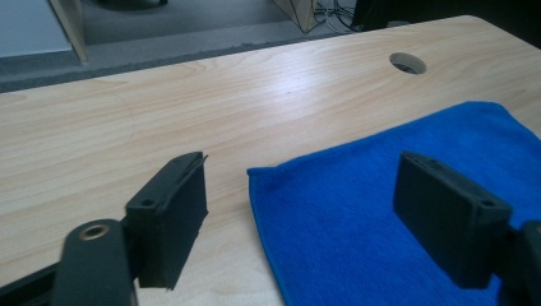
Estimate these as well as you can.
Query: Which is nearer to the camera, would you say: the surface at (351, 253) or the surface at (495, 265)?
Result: The surface at (495, 265).
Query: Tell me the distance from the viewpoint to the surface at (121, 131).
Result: 24 cm.
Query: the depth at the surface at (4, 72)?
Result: 109 cm.
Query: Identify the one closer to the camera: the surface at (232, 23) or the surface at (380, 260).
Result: The surface at (380, 260).
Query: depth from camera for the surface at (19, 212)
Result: 18 cm.
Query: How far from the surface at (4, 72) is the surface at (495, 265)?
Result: 154 cm.
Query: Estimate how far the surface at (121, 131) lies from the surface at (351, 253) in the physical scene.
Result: 21 cm.
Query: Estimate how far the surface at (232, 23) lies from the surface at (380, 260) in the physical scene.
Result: 160 cm.
